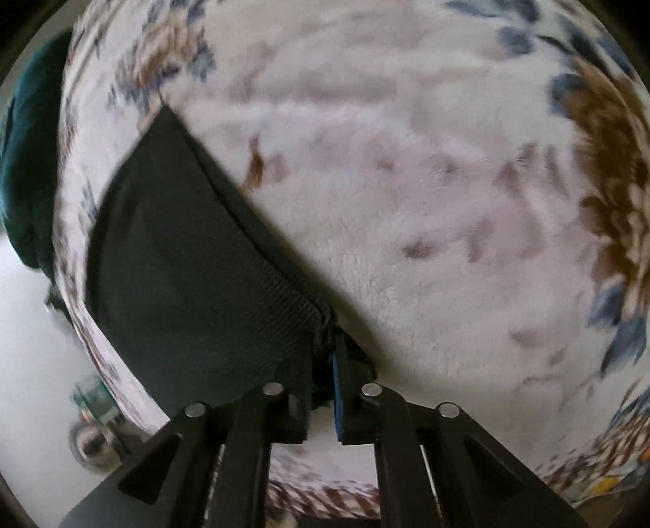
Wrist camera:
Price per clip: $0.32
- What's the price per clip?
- $0.32
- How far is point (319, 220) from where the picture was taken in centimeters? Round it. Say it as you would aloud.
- Twelve centimetres.
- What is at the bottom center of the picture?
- A black two-jawed gripper
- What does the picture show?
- A black gripper holds the edge of a dark, folded piece of fabric over a pale, floral-patterned soft surface.
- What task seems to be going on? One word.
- Folding
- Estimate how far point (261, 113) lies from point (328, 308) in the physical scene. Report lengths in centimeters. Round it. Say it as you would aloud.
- Eleven centimetres.
